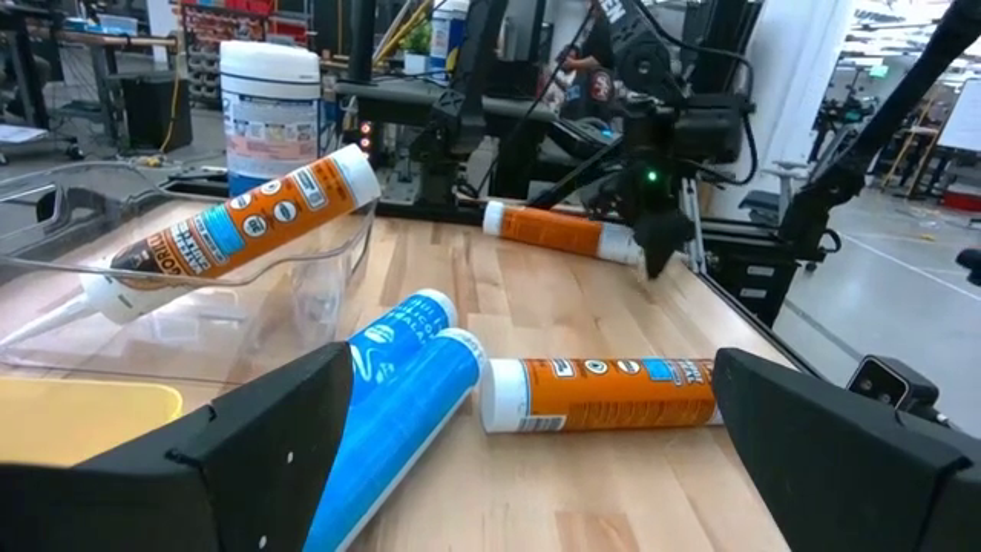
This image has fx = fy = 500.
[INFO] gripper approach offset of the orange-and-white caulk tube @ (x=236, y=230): 0.24 m
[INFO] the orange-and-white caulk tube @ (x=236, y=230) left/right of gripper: left
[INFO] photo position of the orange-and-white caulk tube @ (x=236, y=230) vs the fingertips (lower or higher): higher
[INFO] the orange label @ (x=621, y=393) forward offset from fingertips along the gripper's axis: 0.19 m
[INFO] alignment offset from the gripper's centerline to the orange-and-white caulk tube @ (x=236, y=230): left 0.19 m, down 0.03 m
